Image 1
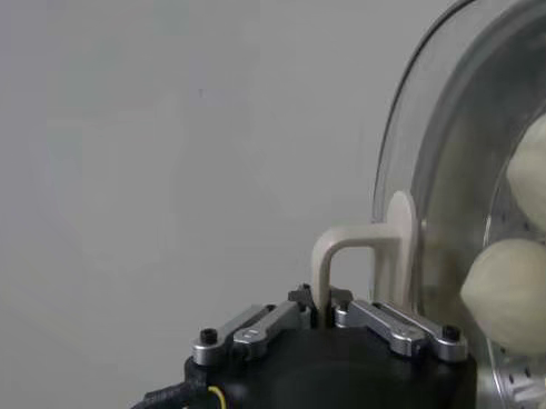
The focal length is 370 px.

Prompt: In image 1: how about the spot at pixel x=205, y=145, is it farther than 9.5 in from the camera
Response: Yes.

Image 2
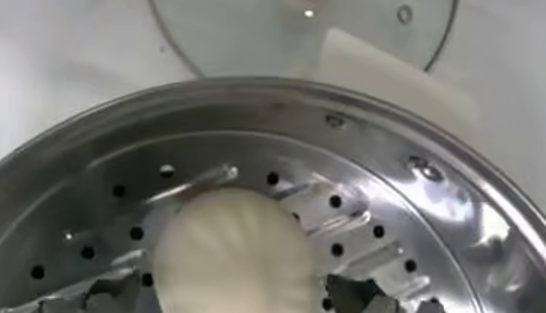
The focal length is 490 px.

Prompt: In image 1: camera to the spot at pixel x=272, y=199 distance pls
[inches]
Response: 19.7

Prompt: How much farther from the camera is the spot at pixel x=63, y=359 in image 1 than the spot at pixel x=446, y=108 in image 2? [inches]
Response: 12.9

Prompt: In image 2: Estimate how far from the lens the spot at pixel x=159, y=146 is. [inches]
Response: 9.3

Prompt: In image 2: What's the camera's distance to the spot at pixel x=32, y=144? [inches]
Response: 6.4

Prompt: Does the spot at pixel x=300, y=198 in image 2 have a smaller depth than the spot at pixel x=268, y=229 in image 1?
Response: Yes.

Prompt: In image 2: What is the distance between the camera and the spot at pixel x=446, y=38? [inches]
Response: 18.3

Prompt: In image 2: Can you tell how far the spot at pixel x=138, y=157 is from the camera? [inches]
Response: 9.3

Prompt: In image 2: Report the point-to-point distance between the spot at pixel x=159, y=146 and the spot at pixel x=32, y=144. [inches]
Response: 3.2

